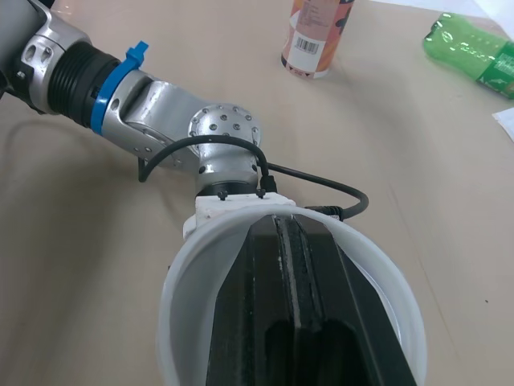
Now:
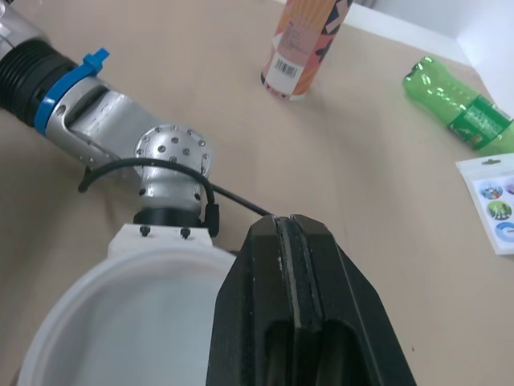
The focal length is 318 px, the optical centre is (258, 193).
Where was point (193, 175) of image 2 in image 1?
[247, 147]
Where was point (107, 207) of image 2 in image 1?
[162, 198]
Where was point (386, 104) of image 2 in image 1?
[410, 68]
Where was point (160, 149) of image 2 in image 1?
[211, 127]
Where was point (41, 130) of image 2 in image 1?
[97, 129]
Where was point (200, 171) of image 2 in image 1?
[253, 143]
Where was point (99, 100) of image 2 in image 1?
[145, 91]
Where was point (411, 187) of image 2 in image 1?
[452, 144]
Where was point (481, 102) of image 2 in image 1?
[511, 48]
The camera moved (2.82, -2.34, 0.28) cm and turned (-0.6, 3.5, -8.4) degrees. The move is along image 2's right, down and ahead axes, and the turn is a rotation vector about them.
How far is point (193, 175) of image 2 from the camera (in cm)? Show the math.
Match in image 1: (247, 147)
Lens distortion: small
Without the rotation = (247, 147) rotated by (0.6, -3.5, 8.4) degrees = (235, 141)
Parallax in x = 235 − 193 = 42 px
Pixels from centre = 235 − 258 = -23 px
Depth = (focal length × move right − pixels from centre × move ahead) ÷ parallax = (318 × 2.82 − (-23) × 0.28) ÷ 42 = (896.76 − (-6.44)) ÷ 42 = 903.2 ÷ 42 = 21.5 cm
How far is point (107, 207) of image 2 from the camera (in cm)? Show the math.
Match in image 1: (162, 198)
Lens distortion: small
Without the rotation = (162, 198) rotated by (0.6, -3.5, 8.4) degrees = (141, 179)
Parallax in x = 141 − 107 = 34 px
Pixels from centre = 141 − 258 = -117 px
Depth = (focal length × move right − pixels from centre × move ahead) ÷ parallax = (318 × 2.82 − (-117) × 0.28) ÷ 34 = (896.76 − (-32.76)) ÷ 34 = 929.52 ÷ 34 = 27.3 cm
